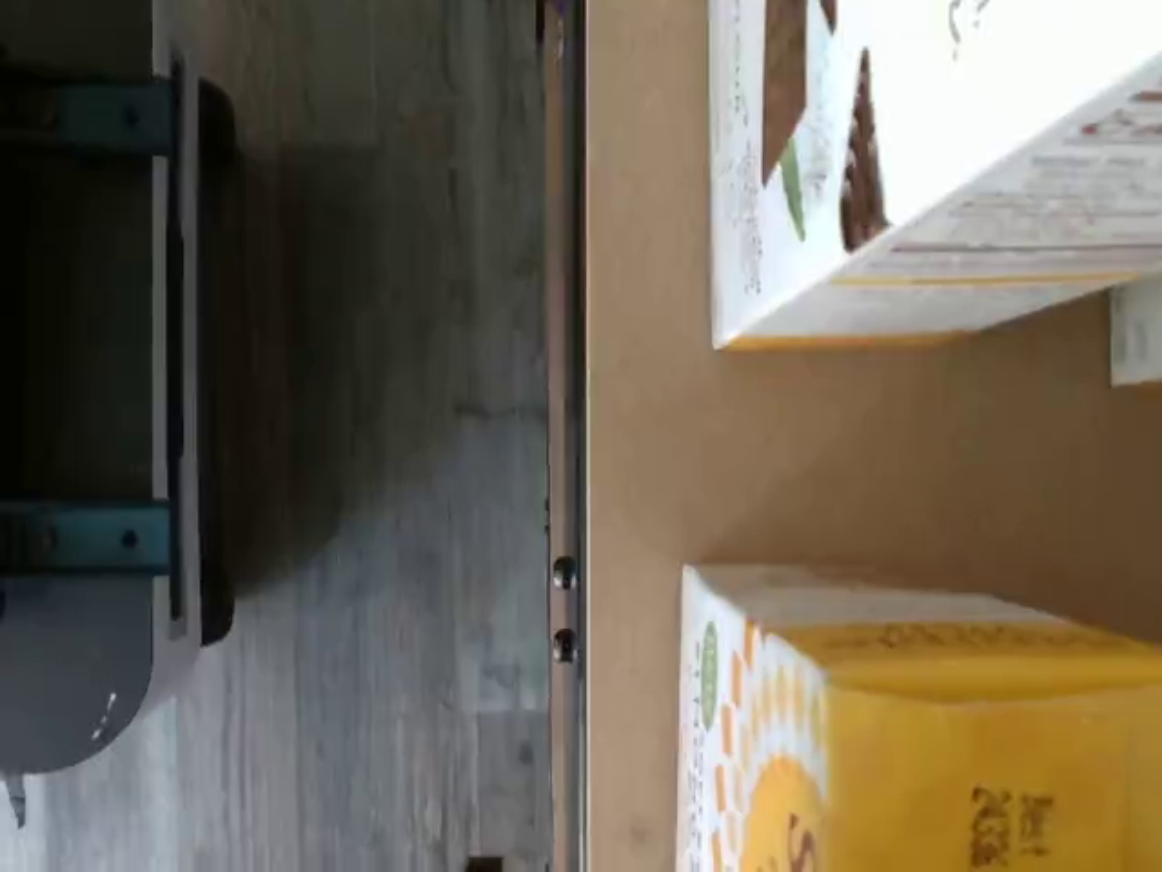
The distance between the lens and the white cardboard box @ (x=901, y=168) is twelve centimetres.
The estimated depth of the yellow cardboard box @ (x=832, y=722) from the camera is twelve centimetres.
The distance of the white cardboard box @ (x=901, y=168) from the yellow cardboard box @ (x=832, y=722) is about six centimetres.
